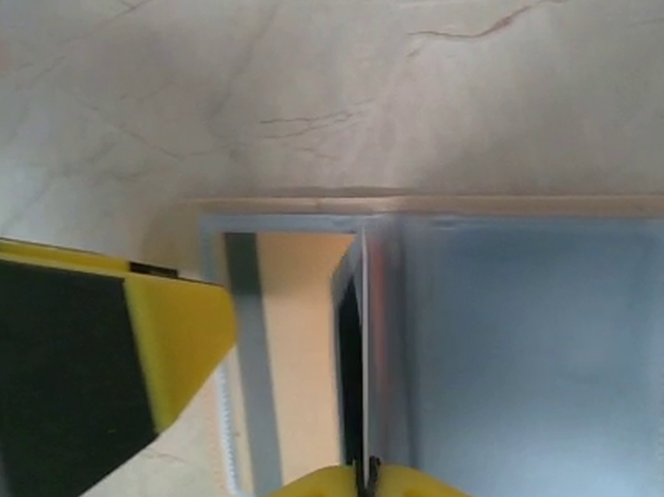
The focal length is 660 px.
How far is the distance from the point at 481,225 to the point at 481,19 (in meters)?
0.05

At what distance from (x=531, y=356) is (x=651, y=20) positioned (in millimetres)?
75

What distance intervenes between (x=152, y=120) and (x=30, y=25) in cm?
7.3

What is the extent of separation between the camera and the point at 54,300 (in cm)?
13.4

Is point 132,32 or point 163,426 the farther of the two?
point 132,32

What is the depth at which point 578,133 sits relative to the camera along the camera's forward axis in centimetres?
13.9

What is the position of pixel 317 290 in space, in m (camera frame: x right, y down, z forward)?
(-0.004, 0.012, 0.189)

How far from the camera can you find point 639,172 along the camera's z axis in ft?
0.44

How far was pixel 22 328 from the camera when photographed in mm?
132

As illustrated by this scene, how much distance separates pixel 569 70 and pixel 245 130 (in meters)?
0.10

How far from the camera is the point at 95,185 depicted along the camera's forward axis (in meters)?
0.24

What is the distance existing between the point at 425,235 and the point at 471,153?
0.02 m

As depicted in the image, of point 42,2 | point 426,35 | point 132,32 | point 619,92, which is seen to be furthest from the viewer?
point 42,2

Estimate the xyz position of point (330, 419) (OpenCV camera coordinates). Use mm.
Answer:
(0, 51, 194)

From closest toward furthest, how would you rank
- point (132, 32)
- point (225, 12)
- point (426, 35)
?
point (426, 35), point (225, 12), point (132, 32)

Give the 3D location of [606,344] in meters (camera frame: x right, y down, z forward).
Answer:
(0.060, 0.021, 0.140)

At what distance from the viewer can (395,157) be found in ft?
0.55

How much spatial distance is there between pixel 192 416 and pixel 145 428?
95 mm

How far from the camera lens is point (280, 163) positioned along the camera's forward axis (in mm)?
190

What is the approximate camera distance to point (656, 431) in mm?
139

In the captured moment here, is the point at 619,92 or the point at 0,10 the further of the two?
the point at 0,10

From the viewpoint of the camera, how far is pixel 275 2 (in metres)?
0.18

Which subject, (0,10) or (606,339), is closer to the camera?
(606,339)
